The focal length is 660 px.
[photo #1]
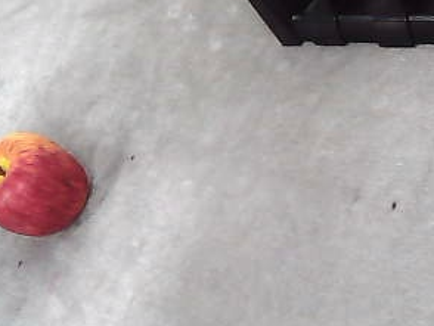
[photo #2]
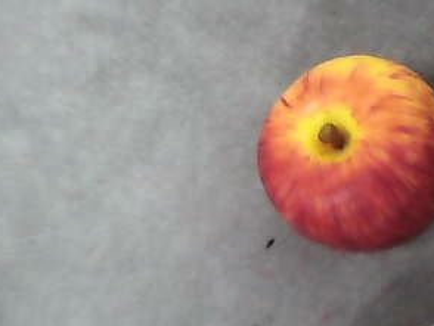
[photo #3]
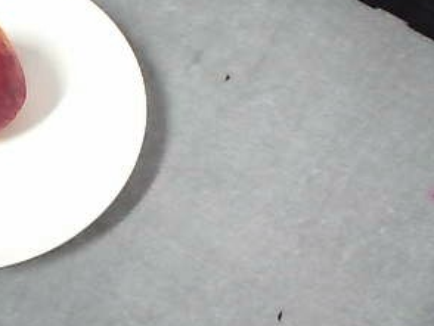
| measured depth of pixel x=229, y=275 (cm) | 40.0 |
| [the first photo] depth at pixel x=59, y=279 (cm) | 49.5 |
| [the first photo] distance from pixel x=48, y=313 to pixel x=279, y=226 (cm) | 19.1 |
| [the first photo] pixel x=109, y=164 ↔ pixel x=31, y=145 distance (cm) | 6.3 |
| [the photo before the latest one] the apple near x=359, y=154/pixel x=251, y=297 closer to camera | apple near x=359, y=154 |
